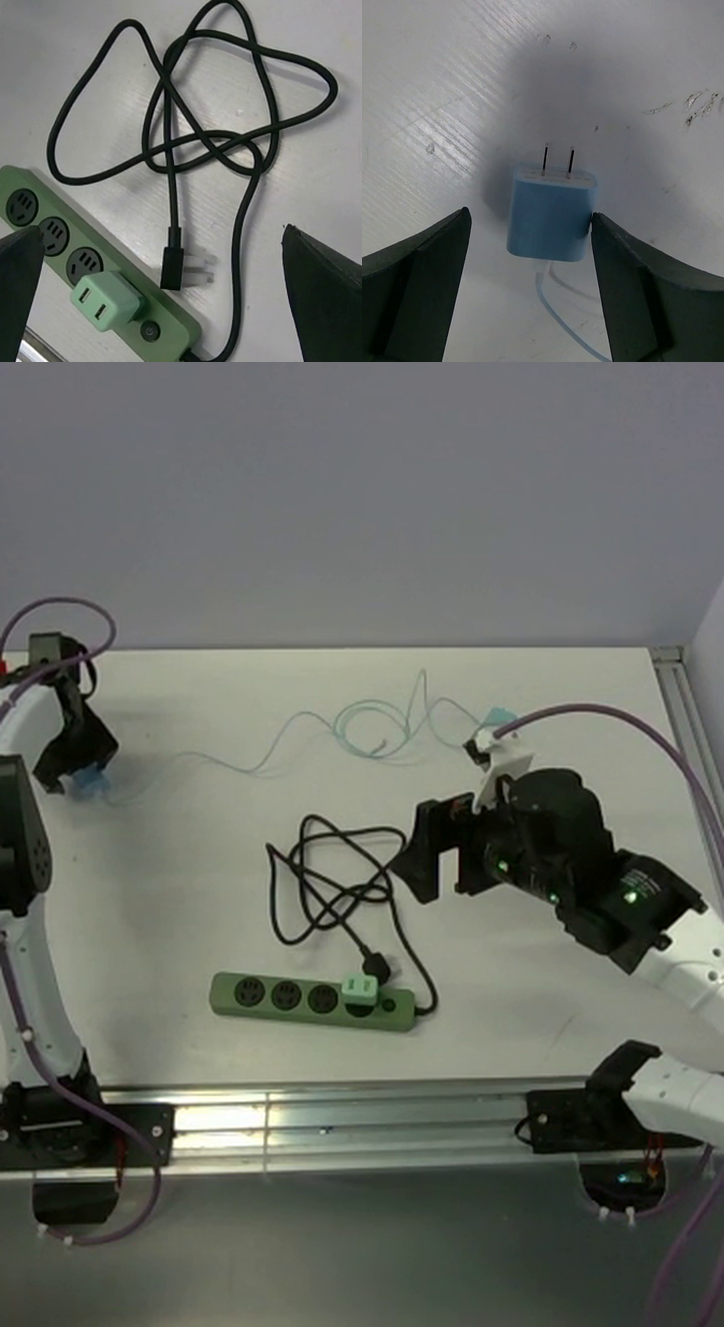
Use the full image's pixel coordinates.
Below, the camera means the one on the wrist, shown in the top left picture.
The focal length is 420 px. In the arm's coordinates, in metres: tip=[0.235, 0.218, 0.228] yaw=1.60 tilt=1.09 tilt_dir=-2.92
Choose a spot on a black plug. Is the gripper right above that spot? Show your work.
Black plug: at (174, 257)
Spot straight below the gripper: (262, 251)
Offset right in the picture ≈ -0.065 m
Offset up in the picture ≈ -0.005 m
Picture right, in the arm's axes = (cos(yaw), sin(yaw)) = (cos(1.60), sin(1.60)) = (-0.029, 1.000)
Picture up, in the arm's axes = (-sin(yaw), cos(yaw)) = (-1.000, -0.029)
Move = offset right * picture right + offset up * picture up = -0.065 * (-0.029, 1.000) + (-0.005) * (-1.000, -0.029) = (0.007, -0.065) m
Goal = tip + move = (0.235, 0.218) + (0.007, -0.065) = (0.242, 0.153) m
Length of the move = sqrt(0.007^2 + (-0.065)^2) = 0.065 m
Lined up (within 0.02 m)? 0.065 >= 0.02, so no
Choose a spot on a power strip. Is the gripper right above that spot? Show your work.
Power strip: at (33, 216)
Spot straight below the gripper: (262, 251)
Offset right in the picture ≈ -0.206 m
Offset up in the picture ≈ 0.032 m
Picture right, in the arm's axes = (cos(yaw), sin(yaw)) = (cos(1.60), sin(1.60)) = (-0.029, 1.000)
Picture up, in the arm's axes = (-sin(yaw), cos(yaw)) = (-1.000, -0.029)
Move = offset right * picture right + offset up * picture up = -0.206 * (-0.029, 1.000) + 0.032 * (-1.000, -0.029) = (-0.026, -0.207) m
Goal = tip + move = (0.235, 0.218) + (-0.026, -0.207) = (0.209, 0.011) m
Length of the move = sqrt((-0.026)^2 + (-0.207)^2) = 0.209 m
Lined up (within 0.02 m)? 0.209 >= 0.02, so no
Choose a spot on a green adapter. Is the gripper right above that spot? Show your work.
Green adapter: at (104, 302)
Spot straight below the gripper: (262, 251)
Offset right in the picture ≈ -0.102 m
Offset up in the picture ≈ -0.038 m
Picture right, in the arm's axes = (cos(yaw), sin(yaw)) = (cos(1.60), sin(1.60)) = (-0.029, 1.000)
Picture up, in the arm's axes = (-sin(yaw), cos(yaw)) = (-1.000, -0.029)
Move = offset right * picture right + offset up * picture up = -0.102 * (-0.029, 1.000) + (-0.038) * (-1.000, -0.029) = (0.041, -0.101) m
Goal = tip + move = (0.235, 0.218) + (0.041, -0.101) = (0.276, 0.117) m
Length of the move = sqrt(0.041^2 + (-0.101)^2) = 0.109 m
Lined up (within 0.02 m)? 0.109 >= 0.02, so no
